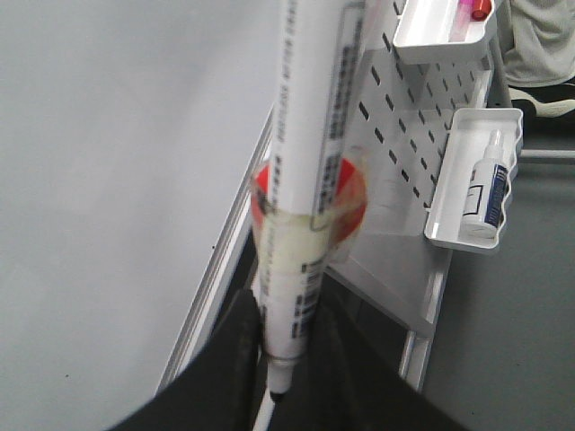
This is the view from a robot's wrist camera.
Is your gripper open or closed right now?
Closed on an object

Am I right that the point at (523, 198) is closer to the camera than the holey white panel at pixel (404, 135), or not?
No

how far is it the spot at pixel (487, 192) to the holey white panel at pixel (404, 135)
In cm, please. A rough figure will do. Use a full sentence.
The straight-line distance between the spot at pixel (487, 192) and the holey white panel at pixel (404, 135) is 13 cm.

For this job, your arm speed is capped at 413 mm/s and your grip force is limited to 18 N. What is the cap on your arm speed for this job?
My arm speed is capped at 413 mm/s.

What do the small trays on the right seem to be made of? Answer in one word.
Plastic

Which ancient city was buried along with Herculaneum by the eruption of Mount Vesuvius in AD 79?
Pompeii was buried along with Herculaneum by the eruption.

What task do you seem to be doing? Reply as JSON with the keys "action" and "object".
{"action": "holding and moving", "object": "white pen-like stick with a dark tip"}

